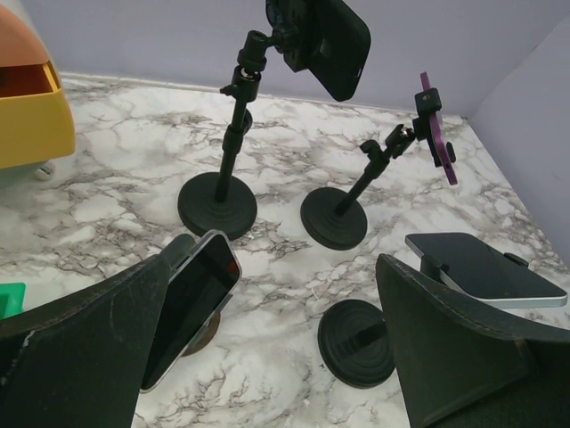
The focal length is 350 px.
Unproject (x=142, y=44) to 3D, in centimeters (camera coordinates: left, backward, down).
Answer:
(23.4, -55.5, -27.9)

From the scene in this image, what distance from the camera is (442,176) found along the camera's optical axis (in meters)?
0.726

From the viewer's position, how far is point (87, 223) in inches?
16.97

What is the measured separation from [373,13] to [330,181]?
302 millimetres

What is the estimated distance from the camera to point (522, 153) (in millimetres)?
801

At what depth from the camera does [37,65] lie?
1.049 feet

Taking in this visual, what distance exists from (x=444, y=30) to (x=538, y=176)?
0.384 m

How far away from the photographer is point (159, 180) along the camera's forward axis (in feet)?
1.637

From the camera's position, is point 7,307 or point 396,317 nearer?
point 396,317

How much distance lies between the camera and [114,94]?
560mm

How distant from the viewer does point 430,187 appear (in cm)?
69.4

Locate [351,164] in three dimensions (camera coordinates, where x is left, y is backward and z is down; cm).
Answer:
(-11.8, -65.3, -10.1)

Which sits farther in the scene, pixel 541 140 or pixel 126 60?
pixel 541 140

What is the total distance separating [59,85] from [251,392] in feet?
1.215

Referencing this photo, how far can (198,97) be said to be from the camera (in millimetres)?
619

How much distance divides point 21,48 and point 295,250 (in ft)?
1.227

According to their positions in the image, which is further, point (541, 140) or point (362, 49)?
point (541, 140)
